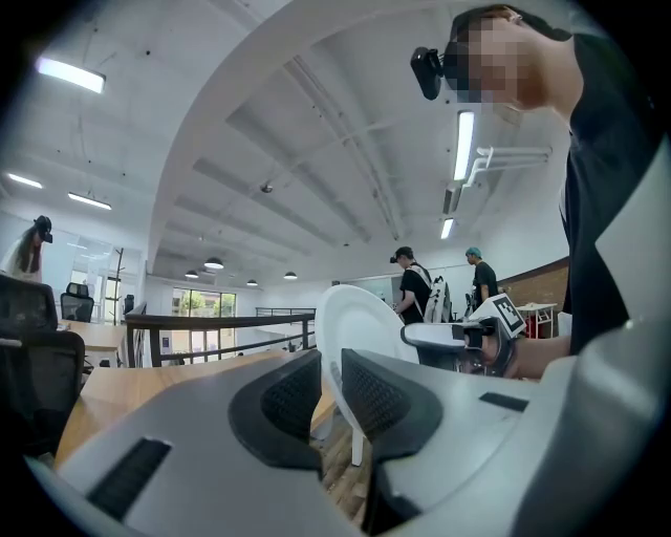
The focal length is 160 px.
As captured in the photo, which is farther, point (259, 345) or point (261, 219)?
point (261, 219)

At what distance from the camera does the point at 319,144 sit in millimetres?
2294

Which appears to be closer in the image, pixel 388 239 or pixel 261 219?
pixel 261 219

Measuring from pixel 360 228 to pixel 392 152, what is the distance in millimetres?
3173

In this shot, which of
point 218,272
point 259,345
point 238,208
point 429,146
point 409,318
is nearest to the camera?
point 259,345

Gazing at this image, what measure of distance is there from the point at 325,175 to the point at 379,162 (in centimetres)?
116.3

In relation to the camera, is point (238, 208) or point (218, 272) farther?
point (218, 272)

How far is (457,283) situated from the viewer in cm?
463.8

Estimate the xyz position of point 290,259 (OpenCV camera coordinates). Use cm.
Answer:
(-215.3, -56.4, 775.4)

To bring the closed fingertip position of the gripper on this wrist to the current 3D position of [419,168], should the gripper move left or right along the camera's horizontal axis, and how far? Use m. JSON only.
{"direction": "right", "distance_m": 1.639}

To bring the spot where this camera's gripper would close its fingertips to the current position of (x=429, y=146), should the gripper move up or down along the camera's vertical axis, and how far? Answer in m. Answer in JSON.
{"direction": "up", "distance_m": 2.136}

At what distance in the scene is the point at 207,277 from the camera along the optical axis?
621.8 centimetres

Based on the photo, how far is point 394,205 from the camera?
141.89 inches

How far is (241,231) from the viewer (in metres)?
4.68

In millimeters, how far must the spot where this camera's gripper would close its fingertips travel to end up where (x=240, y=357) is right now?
1190

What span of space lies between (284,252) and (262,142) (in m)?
5.21

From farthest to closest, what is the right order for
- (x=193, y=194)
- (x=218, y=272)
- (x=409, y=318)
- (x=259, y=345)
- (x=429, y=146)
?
(x=218, y=272) > (x=193, y=194) > (x=429, y=146) > (x=409, y=318) > (x=259, y=345)

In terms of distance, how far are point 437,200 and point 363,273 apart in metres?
3.74

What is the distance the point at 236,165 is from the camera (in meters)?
2.58

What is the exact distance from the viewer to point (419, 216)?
4239 mm

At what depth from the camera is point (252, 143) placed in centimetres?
194.3

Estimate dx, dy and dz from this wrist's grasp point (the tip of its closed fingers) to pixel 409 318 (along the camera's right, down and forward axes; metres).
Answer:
(0.747, 0.424, 1.370)

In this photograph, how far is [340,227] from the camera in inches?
213.25

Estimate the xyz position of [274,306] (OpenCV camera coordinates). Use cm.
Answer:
(-307.0, 183.9, 776.3)

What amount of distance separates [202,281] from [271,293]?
3384 mm

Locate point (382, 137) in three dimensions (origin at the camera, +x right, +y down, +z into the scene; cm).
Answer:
(75.3, -209.6, 202.1)

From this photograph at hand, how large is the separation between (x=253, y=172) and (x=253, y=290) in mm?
6747
